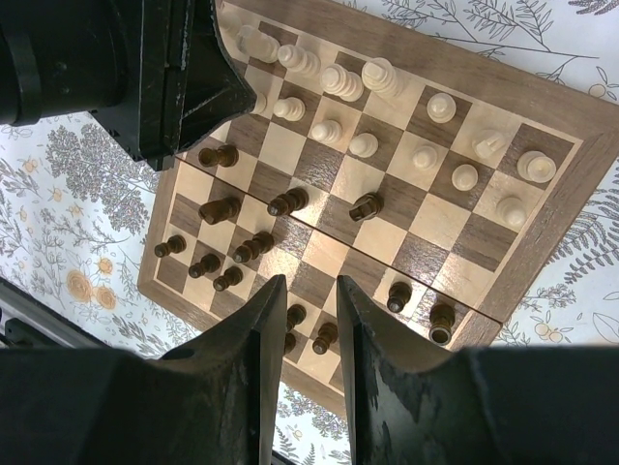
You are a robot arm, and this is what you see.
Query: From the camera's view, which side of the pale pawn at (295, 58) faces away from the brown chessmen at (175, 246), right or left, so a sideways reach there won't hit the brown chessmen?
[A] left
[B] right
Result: B
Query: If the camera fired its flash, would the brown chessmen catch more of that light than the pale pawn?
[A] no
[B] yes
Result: A
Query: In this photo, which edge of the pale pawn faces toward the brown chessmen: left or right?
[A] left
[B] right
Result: A
